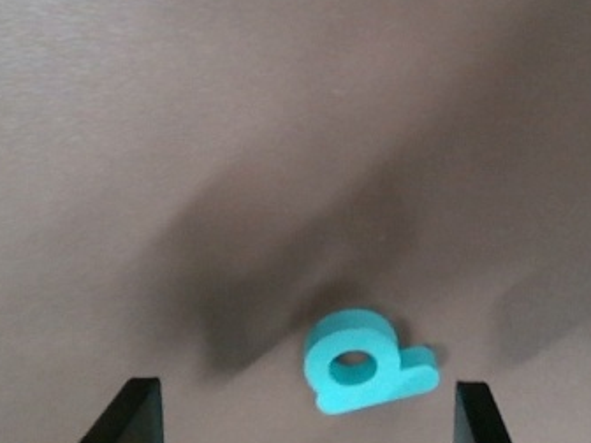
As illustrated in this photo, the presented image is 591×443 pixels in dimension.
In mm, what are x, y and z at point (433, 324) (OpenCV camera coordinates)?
(35, 26, 173)

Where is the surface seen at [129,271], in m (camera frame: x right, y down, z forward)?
(-0.040, 0.012, 0.170)

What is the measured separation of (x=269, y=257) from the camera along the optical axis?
0.545ft

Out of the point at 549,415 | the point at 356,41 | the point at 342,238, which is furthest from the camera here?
the point at 549,415

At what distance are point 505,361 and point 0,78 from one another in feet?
0.455

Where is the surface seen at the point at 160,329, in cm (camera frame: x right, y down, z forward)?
(-3.3, 2.7, 17.6)

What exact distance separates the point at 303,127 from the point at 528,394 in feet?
0.312

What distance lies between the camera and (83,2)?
0.467 ft

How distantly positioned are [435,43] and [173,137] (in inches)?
2.42

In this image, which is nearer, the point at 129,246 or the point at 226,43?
the point at 226,43

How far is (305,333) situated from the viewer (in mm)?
175

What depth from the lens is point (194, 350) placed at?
179 millimetres

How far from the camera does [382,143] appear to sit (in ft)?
0.500

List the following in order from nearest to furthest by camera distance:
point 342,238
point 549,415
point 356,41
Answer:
point 356,41, point 342,238, point 549,415

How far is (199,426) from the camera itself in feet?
0.620

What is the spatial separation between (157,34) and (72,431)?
0.361 feet

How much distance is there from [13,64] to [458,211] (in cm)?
10.4

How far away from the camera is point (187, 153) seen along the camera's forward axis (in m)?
0.156

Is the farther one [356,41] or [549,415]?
[549,415]

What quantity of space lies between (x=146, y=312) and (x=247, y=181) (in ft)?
0.143

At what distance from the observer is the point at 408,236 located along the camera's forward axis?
0.162 metres

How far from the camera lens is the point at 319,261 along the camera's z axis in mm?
166
